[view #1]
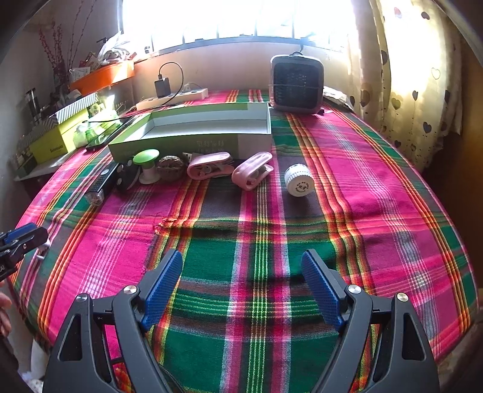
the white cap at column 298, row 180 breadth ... 2.5cm
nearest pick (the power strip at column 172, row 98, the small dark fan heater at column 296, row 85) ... the small dark fan heater
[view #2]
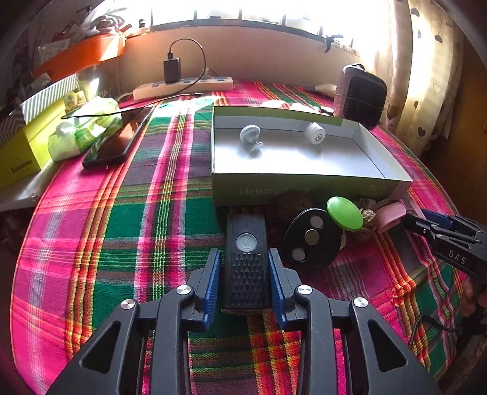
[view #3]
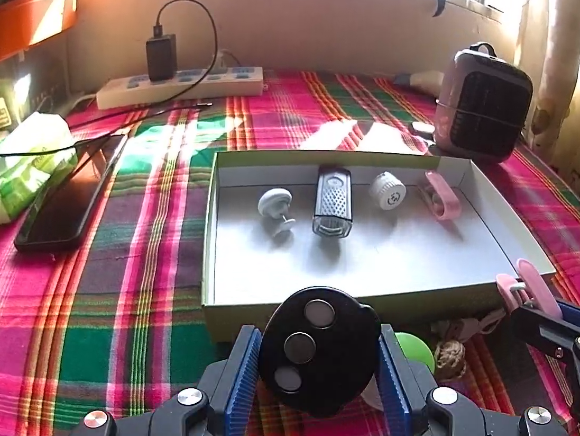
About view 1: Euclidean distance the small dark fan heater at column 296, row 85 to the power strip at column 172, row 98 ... 39.0cm
